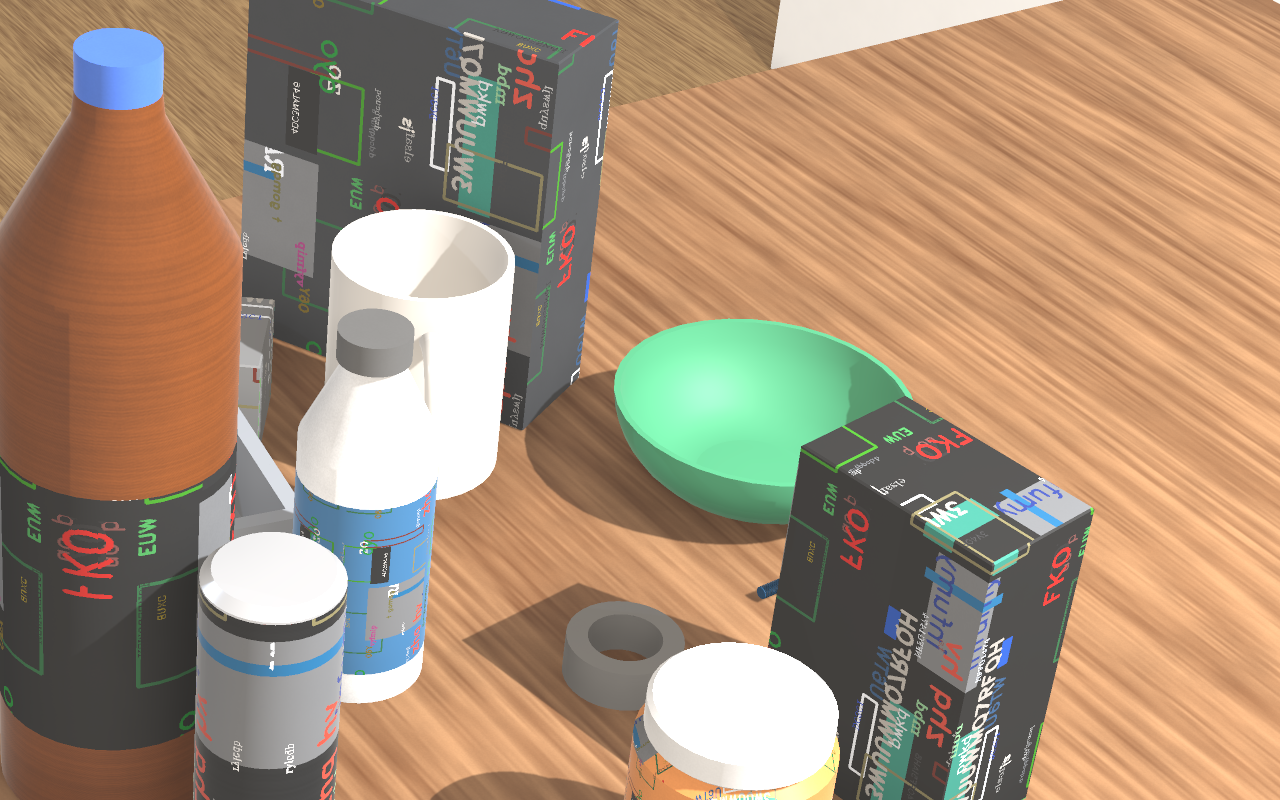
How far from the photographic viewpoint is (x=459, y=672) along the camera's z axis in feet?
3.85

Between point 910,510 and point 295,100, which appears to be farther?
point 295,100

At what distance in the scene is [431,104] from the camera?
1268 millimetres

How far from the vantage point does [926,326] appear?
1455 mm

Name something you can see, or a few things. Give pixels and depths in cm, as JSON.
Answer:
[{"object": "bottle", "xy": [112, 438], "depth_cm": 97.2}, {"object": "box", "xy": [928, 603], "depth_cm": 105.6}]

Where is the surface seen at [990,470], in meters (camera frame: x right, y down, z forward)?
(0.136, 0.027, 1.077)

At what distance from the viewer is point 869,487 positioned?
41.71 inches

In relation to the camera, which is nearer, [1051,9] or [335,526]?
[335,526]

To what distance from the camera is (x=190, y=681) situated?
1048 mm

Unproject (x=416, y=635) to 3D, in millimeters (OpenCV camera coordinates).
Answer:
(-92, 97, 1149)

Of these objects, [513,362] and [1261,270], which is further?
[1261,270]

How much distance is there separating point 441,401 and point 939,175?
1.602ft

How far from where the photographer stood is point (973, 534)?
1.04 metres

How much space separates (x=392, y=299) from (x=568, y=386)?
0.561 ft

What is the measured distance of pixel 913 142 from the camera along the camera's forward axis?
163.2 cm

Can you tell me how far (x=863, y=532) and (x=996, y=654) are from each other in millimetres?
69

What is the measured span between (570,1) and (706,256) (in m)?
2.08

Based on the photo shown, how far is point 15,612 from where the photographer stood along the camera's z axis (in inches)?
40.54
